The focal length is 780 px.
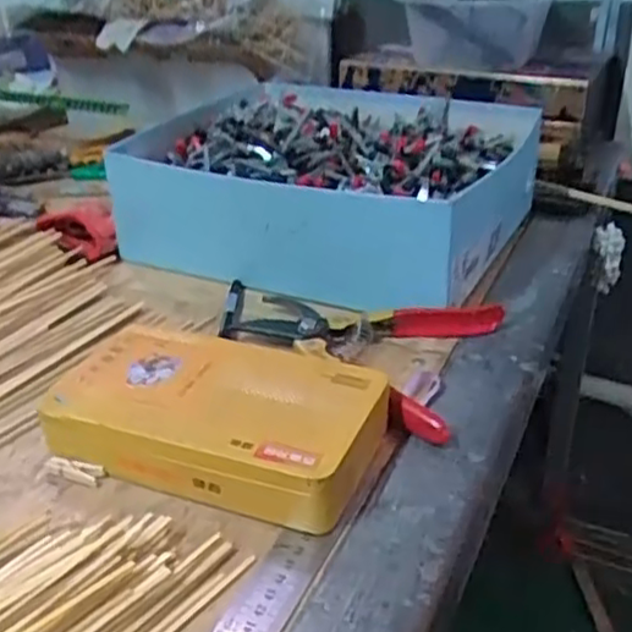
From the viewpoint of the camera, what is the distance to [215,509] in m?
0.420

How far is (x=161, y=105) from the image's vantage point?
0.995 metres

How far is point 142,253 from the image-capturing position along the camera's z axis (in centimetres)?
67.3

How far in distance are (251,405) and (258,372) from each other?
3.6 centimetres

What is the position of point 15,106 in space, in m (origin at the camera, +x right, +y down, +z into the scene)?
(-0.376, -0.261, 0.982)

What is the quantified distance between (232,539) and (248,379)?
0.094m

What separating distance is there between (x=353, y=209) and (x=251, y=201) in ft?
0.269

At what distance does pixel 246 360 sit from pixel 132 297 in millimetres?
201

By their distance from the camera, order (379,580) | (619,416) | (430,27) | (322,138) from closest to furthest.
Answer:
(379,580) → (322,138) → (430,27) → (619,416)

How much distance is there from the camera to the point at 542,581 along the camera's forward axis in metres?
1.183

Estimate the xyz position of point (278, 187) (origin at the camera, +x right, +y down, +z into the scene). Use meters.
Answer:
(-0.027, -0.093, 0.567)

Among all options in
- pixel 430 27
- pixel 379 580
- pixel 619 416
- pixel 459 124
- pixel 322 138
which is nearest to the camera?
pixel 379 580

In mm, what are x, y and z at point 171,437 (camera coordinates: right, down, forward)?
(-77, 64, 414)

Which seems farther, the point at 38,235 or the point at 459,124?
the point at 459,124

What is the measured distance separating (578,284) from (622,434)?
0.467 m

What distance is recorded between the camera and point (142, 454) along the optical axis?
42.3 cm

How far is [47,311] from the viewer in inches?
23.31

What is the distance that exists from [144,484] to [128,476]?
0.010m

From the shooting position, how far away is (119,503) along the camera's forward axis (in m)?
0.428

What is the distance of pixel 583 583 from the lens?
1193 millimetres

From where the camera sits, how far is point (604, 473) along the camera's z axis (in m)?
1.180

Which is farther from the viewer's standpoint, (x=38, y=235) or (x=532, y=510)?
(x=532, y=510)

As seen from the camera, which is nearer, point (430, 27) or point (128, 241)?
point (128, 241)
